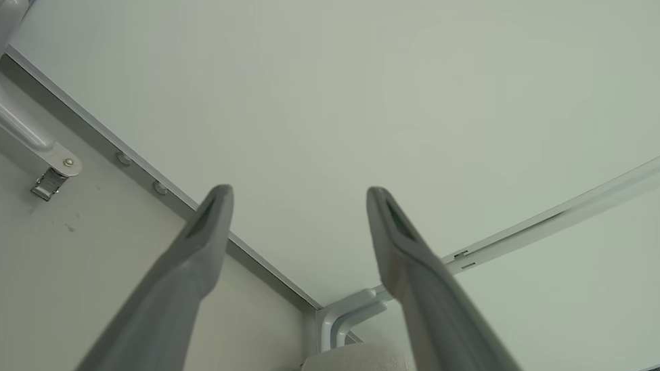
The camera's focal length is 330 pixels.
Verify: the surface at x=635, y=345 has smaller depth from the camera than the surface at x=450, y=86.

no

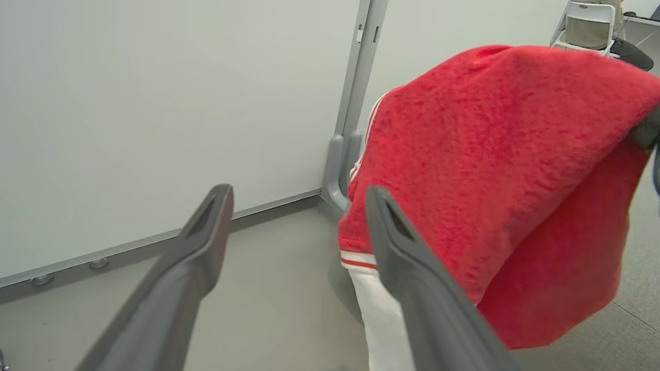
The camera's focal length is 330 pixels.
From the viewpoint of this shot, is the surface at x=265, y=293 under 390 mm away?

no

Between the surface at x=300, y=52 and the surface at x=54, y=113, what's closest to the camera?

The surface at x=54, y=113 is the nearer one.

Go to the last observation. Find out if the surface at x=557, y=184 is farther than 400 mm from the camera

no

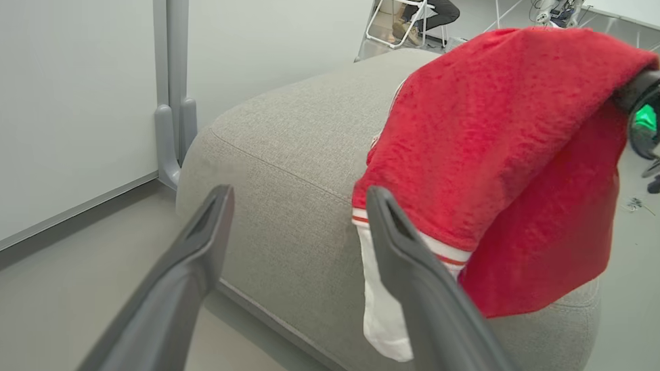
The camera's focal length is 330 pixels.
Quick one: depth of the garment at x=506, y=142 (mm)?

Its depth is about 224 mm.

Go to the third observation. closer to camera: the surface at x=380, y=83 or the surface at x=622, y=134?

Closer: the surface at x=622, y=134

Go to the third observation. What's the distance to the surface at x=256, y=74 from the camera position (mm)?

I'd estimate 889 mm.

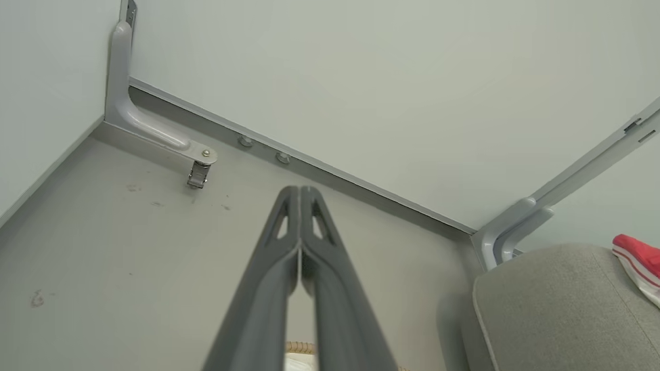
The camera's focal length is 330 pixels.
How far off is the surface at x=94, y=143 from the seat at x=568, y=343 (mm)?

Roughly 852 mm.

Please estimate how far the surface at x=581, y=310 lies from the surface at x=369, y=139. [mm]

454 mm

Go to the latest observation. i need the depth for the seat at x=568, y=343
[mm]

Roughly 505 mm from the viewpoint.

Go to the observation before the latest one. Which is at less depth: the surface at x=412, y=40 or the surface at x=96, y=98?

Closer: the surface at x=96, y=98

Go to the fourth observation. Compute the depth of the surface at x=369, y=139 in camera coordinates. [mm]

733 mm.

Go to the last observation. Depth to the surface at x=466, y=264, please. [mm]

It's about 941 mm away.

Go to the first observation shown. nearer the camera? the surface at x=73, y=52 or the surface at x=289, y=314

Should be the surface at x=73, y=52.

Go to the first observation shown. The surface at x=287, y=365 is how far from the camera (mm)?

821 mm or so.

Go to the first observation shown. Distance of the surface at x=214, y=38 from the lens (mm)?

510 mm.

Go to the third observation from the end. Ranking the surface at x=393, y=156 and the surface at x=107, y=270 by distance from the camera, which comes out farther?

It would be the surface at x=107, y=270.

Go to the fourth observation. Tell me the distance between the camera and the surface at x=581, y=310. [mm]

Estimated at 516 mm.

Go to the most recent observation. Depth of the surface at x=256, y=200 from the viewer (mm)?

Depth: 703 mm.

